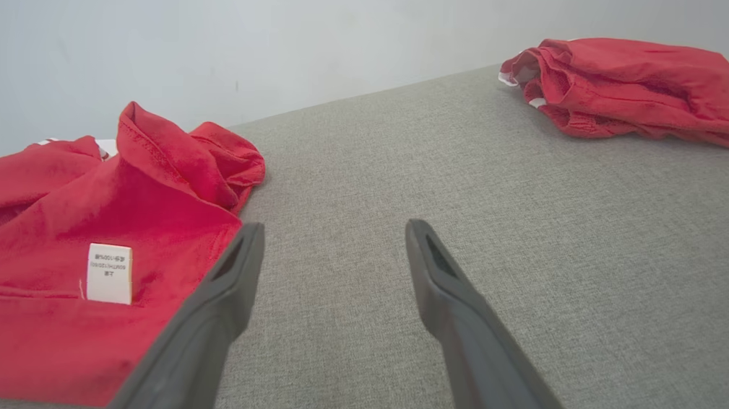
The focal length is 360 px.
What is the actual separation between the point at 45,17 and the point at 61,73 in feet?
0.288

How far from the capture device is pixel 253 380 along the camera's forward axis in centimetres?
16.2

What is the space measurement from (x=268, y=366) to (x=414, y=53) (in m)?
0.545

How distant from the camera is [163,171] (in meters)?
0.203

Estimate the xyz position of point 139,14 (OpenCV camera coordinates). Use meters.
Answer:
(-0.344, -0.291, 0.504)

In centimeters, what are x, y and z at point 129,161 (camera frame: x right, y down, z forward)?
(-13.6, -2.5, 19.5)

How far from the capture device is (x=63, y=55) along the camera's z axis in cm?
52.4

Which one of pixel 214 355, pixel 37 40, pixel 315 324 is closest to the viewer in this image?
pixel 214 355

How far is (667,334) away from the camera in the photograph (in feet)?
0.490

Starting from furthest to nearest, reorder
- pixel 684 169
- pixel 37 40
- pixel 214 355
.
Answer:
pixel 37 40 > pixel 684 169 > pixel 214 355

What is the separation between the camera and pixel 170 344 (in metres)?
0.064

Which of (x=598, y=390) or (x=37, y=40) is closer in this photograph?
(x=598, y=390)

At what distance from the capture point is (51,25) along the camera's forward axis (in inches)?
19.54

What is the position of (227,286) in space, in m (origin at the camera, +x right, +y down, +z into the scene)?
(-0.031, 0.019, 0.079)

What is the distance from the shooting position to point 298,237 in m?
0.221

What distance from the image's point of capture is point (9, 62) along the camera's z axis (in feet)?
1.701

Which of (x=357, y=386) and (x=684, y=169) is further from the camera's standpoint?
(x=684, y=169)

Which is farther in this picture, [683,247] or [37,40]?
[37,40]

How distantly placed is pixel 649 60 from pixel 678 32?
546 millimetres

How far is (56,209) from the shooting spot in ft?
0.719

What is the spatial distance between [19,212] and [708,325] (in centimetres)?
40.7

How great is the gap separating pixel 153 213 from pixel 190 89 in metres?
0.449

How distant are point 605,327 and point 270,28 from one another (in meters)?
0.562
